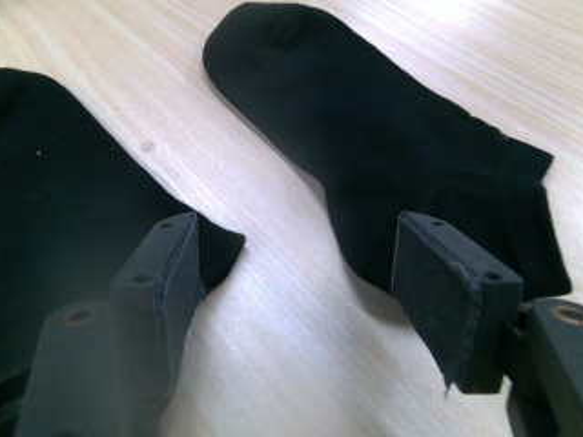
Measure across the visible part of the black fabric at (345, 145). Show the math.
Real span ≈ 18.0 cm
Opposite edges: (204, 55), (569, 288)
Span in the image = √((569 − 204)² + (288 − 55)²) = 433 px
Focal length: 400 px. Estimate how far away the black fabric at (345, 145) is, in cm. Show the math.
Distance from the camera = focal length × real span ÷ span in the image = 400 × 18.0 ÷ 433 = 16.6 cm
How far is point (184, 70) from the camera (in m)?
0.199
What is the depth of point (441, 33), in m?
0.213
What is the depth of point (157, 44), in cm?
21.1
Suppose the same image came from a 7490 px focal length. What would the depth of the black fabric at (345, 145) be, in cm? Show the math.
Distance from the camera = focal length × real span ÷ span in the image = 7490 × 18.0 ÷ 433 = 311.4 cm
